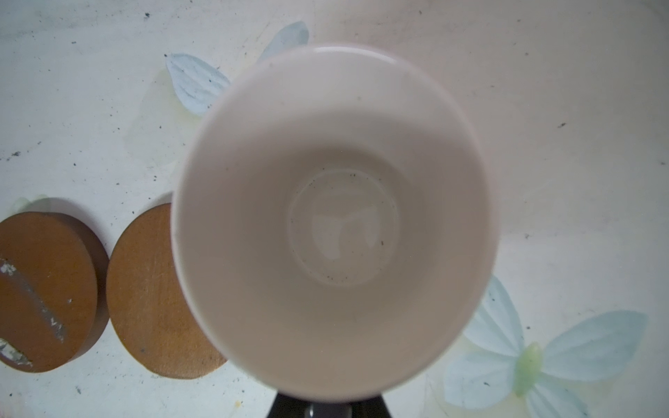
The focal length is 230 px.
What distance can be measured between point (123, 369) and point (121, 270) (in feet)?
0.239

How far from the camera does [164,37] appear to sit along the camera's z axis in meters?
0.173

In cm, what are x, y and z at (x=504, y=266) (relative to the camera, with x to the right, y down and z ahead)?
(10.9, 2.6, 14.4)

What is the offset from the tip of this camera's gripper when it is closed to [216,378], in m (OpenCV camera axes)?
(-0.078, 0.053, 0.071)

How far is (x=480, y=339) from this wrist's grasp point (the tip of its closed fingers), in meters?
0.110

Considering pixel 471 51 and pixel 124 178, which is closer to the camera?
pixel 471 51

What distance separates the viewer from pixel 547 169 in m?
0.142

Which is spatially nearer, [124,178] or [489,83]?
[489,83]

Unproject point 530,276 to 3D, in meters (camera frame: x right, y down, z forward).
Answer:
(0.123, 0.032, 0.142)

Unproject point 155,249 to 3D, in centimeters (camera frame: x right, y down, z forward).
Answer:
(-11.7, 1.8, 15.9)

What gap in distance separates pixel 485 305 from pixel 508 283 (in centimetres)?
1.9

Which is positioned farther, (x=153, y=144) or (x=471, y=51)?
(x=153, y=144)

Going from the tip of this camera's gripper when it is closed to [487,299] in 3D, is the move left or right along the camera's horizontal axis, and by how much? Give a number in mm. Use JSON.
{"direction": "right", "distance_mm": 100}

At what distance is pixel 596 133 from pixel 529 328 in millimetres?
116

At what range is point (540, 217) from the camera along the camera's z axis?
0.466 ft

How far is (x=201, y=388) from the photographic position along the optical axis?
0.547 ft

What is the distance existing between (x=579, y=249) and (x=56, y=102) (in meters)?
0.378

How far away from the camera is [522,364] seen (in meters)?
0.143

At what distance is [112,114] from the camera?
177 millimetres

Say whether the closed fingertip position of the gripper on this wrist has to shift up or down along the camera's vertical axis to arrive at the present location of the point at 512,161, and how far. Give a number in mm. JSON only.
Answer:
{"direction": "up", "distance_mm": 85}

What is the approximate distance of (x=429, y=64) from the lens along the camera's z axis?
0.150 metres

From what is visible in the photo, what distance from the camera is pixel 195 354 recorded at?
6.13 inches

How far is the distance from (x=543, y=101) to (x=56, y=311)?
35.2 centimetres

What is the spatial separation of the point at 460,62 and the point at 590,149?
0.297ft

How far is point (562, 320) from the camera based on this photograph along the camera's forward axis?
140 millimetres
